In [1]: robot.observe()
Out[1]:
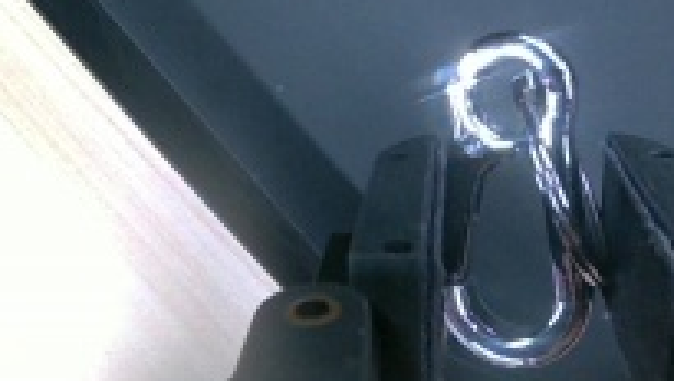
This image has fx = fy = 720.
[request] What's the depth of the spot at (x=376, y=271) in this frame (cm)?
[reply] 7.5 cm.
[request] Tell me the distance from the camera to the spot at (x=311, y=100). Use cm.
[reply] 16.8 cm.
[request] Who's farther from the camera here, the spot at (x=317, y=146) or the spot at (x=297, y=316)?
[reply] The spot at (x=317, y=146).
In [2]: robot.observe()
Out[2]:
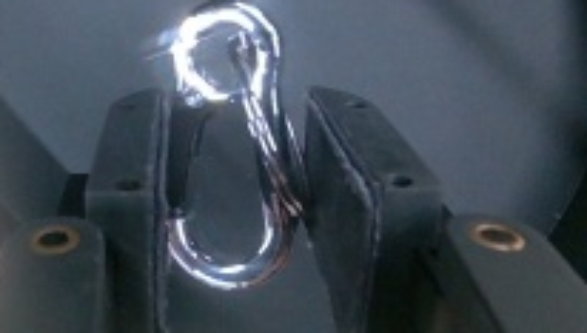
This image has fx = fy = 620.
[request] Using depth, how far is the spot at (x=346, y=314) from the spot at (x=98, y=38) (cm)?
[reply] 8.9 cm.
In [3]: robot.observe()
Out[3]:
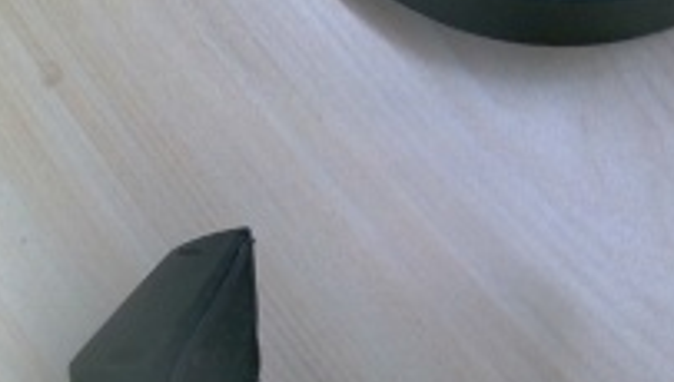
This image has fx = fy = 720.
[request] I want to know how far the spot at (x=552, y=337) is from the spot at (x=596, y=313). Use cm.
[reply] 1.1 cm.
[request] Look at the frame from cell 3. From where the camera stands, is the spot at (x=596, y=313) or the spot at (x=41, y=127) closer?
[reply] The spot at (x=596, y=313).
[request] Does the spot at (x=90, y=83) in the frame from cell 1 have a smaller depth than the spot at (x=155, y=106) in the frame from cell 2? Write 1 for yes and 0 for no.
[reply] 0
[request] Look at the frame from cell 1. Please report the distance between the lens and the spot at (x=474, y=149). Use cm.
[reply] 9.7 cm.
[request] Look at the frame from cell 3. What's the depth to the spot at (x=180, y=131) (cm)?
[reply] 18.3 cm.
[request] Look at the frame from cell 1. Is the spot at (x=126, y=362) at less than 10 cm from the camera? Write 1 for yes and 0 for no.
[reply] 0
